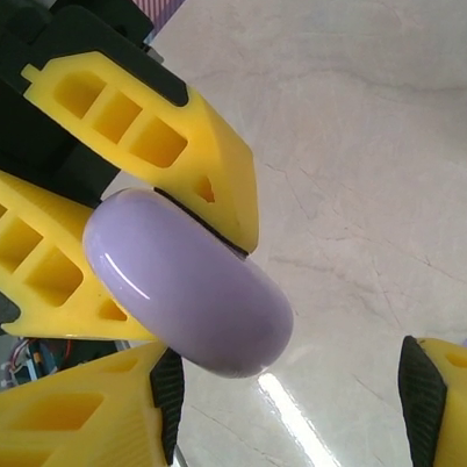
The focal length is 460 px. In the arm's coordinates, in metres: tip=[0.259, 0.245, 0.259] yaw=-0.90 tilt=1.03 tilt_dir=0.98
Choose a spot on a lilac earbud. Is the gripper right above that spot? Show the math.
Lilac earbud: at (200, 296)
Going straight down, the gripper lands at: (291, 363)
Error right in the picture ≈ -0.008 m
Error up in the picture ≈ 0.010 m
Picture right, in the arm's axes = (cos(yaw), sin(yaw)) = (cos(-0.90), sin(-0.90)) = (0.622, -0.783)
Picture up, in the arm's axes = (-sin(yaw), cos(yaw)) = (0.783, 0.622)
Move = error right × picture right + error up × picture up = -0.008 × (0.622, -0.783) + 0.010 × (0.783, 0.622) = (0.003, 0.012) m
New position = tip + move = (0.259, 0.245) + (0.003, 0.012) = (0.262, 0.257) m
Length of the move = √(0.003² + 0.012²) = 0.012 m
Lined up (within 0.02 m)? 0.012 < 0.02, so yes
